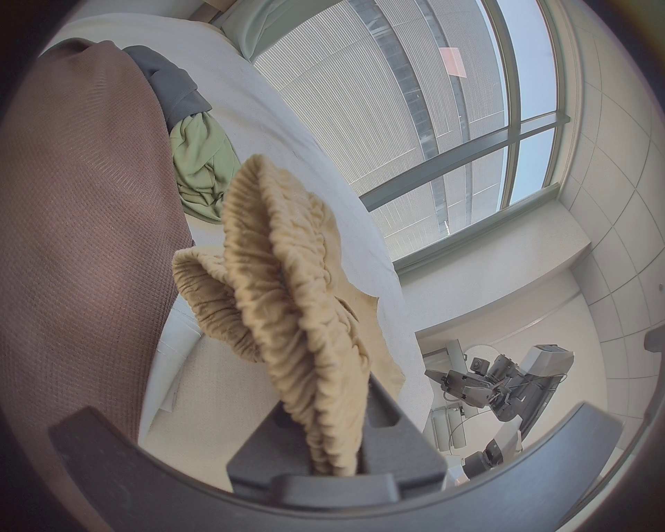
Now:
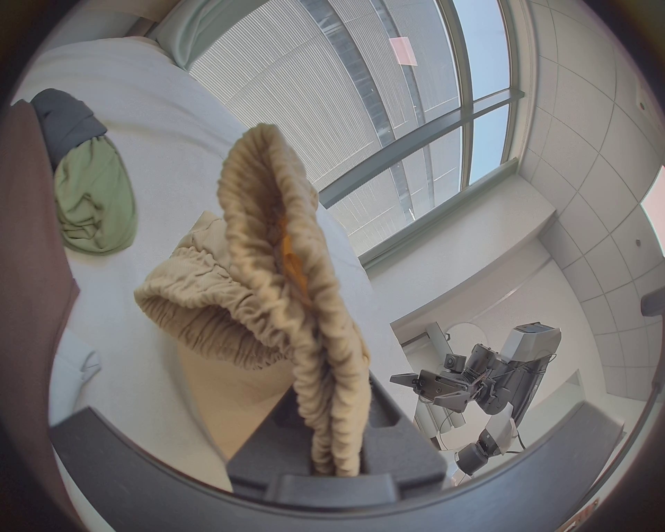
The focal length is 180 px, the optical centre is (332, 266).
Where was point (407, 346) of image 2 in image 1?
[426, 358]
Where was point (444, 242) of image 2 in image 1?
[477, 260]
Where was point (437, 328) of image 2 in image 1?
[458, 346]
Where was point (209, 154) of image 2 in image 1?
[286, 149]
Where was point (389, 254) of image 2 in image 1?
[421, 264]
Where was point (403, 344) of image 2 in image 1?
[424, 355]
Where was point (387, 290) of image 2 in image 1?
[414, 299]
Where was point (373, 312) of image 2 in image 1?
[403, 317]
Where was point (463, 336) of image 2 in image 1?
[483, 355]
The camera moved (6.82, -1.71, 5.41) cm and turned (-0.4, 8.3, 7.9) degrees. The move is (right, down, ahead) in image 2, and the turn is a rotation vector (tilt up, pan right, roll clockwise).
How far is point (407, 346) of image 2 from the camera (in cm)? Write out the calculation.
Same point in image 1: (426, 358)
Lens distortion: too large to triangulate
Estimated depth: about 227.8 cm
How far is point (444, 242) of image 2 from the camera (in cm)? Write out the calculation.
Same point in image 1: (477, 260)
Lens distortion: too large to triangulate
Estimated depth: about 187.7 cm
